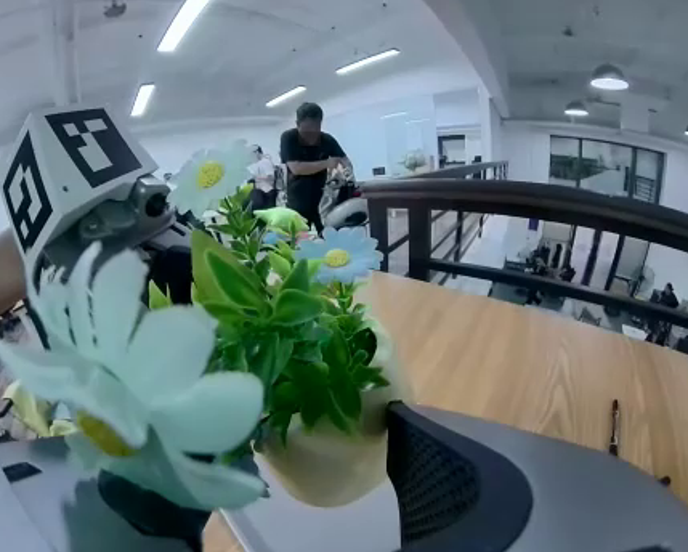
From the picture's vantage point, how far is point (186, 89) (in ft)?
12.847

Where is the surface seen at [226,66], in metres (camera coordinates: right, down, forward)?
(-2.182, -4.201, 3.627)

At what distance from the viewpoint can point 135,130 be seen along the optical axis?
3476 mm

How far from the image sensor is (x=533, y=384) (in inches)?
12.97

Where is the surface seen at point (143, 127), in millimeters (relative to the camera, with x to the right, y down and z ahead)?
(-4009, -3141, 3578)

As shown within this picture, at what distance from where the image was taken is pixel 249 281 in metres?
0.081

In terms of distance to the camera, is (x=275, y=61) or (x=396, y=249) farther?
(x=275, y=61)

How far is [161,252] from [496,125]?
603.9cm

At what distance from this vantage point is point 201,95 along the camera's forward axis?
13.937 ft

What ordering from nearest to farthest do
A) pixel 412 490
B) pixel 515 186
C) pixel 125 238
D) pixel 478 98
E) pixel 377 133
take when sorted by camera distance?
pixel 412 490
pixel 125 238
pixel 515 186
pixel 478 98
pixel 377 133

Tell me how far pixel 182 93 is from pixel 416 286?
6.322 meters

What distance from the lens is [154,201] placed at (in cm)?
12.8

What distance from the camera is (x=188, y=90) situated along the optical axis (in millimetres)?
3972

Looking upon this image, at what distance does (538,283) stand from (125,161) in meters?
0.790

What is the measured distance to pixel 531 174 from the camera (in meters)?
5.124

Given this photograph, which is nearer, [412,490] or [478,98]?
[412,490]

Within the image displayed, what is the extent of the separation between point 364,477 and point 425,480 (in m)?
0.044

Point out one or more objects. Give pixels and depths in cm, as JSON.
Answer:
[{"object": "pot", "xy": [326, 464], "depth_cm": 8.4}]
